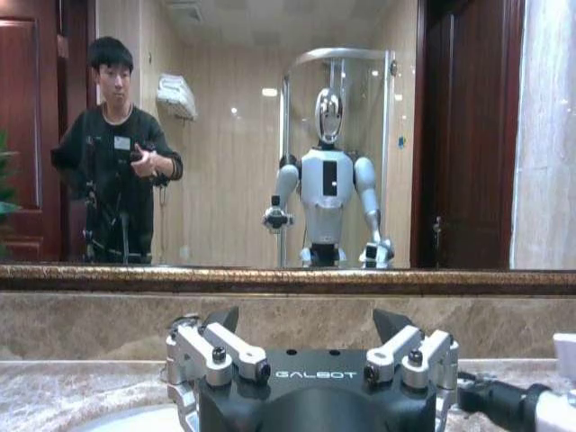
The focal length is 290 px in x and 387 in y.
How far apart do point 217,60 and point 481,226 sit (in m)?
2.598

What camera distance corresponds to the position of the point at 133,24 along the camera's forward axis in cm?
192.8

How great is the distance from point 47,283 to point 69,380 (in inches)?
4.41

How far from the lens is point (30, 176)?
5.656 ft

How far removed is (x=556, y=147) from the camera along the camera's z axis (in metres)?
0.605

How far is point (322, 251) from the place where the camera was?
849 mm

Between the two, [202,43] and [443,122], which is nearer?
[443,122]

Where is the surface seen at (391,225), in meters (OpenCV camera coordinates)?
(0.389, 0.005, 1.195)

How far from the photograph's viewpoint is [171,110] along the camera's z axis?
241.7cm

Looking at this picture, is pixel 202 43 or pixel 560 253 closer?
pixel 560 253

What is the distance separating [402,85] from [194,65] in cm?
221.3

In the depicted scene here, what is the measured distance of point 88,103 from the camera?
1.811 metres

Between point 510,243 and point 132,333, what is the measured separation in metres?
0.786

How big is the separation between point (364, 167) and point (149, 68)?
1889mm

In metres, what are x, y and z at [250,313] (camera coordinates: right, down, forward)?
(-0.066, 0.100, 0.433)

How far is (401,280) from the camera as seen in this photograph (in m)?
0.453

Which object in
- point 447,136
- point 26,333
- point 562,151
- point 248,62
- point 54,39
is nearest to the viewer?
point 26,333

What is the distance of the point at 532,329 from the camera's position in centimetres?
47.1

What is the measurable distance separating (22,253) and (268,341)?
6.712 feet

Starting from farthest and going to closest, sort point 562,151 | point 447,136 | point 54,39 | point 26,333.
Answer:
point 54,39
point 447,136
point 562,151
point 26,333

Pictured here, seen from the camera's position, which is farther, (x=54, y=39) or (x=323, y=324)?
(x=54, y=39)

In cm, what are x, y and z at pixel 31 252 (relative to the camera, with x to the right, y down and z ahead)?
(-158.4, 12.5, 172.3)

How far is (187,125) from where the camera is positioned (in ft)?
8.952
